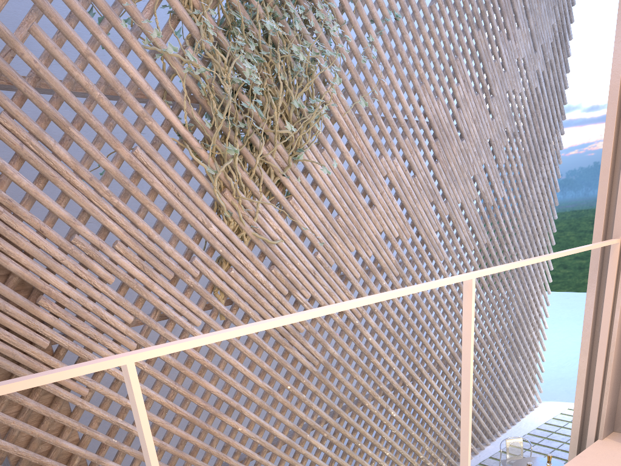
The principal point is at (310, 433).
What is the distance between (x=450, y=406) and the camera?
12.5 ft

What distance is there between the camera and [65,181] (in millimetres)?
1605

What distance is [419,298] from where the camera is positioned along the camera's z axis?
126 inches

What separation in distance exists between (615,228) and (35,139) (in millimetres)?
1637

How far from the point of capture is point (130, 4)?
157 cm

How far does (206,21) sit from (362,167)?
106 cm

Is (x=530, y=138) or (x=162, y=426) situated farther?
(x=530, y=138)

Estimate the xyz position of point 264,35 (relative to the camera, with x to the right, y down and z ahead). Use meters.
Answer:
(-0.19, -1.67, 2.09)

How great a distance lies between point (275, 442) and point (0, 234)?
1545 mm

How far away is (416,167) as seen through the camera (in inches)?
114

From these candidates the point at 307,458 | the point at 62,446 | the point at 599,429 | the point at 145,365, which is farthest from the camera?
the point at 307,458

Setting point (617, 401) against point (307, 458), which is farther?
point (307, 458)

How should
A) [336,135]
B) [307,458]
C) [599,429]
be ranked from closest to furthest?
1. [599,429]
2. [336,135]
3. [307,458]

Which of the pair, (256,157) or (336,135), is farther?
(336,135)

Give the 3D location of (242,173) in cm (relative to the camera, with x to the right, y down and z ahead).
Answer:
(-28, -108, 207)

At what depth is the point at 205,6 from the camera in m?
1.83

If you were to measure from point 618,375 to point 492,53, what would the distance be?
124 inches

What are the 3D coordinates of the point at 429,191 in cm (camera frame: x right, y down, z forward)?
(73, -148, 305)

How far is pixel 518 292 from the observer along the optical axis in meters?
4.44

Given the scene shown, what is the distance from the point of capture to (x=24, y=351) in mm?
1623

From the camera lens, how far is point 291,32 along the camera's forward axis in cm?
211

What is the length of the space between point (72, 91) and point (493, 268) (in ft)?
5.36

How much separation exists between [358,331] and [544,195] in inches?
76.8
